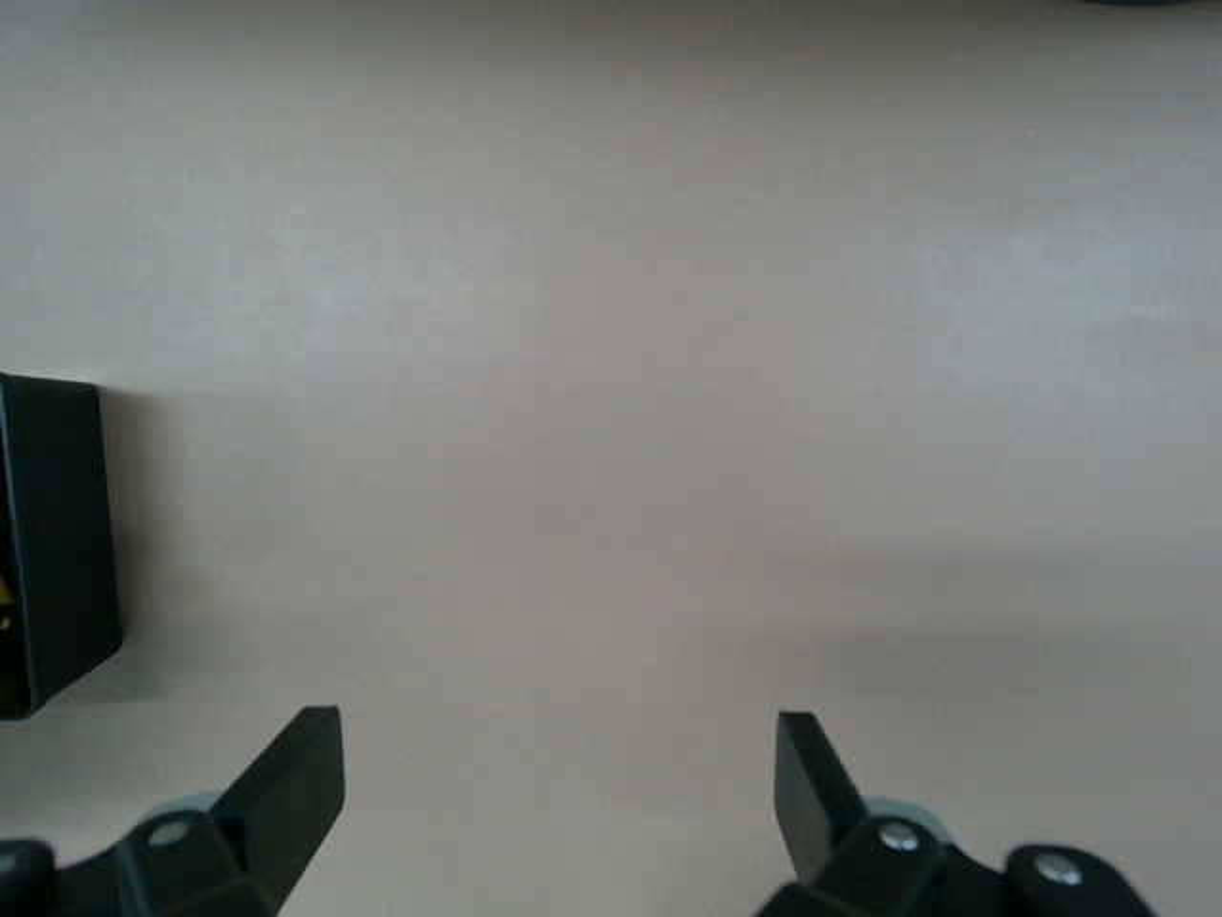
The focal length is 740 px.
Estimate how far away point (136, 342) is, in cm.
57.6
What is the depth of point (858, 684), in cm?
59.1
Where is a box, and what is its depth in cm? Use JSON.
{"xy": [48, 537], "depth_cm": 51.4}
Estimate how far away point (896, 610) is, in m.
0.585
